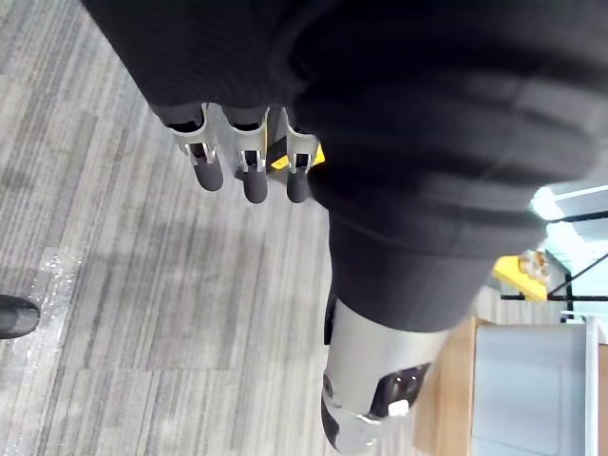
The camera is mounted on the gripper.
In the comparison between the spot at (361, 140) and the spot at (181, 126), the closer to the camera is the spot at (361, 140).
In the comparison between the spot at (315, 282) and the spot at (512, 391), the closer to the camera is the spot at (315, 282).
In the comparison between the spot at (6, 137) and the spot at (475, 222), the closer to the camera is the spot at (475, 222).
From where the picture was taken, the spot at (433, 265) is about 7 cm away.
